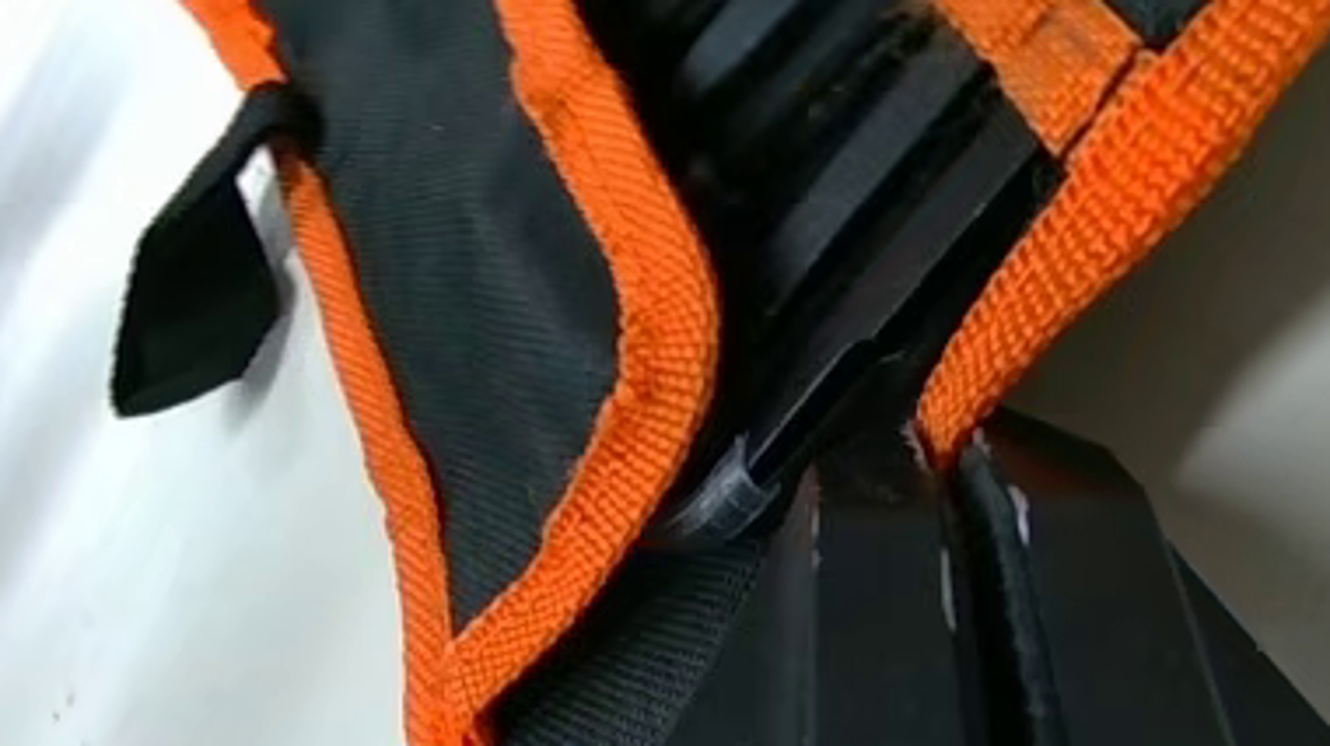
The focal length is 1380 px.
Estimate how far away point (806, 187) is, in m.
0.113
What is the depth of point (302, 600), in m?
0.177
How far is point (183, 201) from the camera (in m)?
0.195
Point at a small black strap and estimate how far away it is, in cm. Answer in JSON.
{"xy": [197, 320], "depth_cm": 19.6}
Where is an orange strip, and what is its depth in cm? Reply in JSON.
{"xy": [1177, 124], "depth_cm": 8.6}
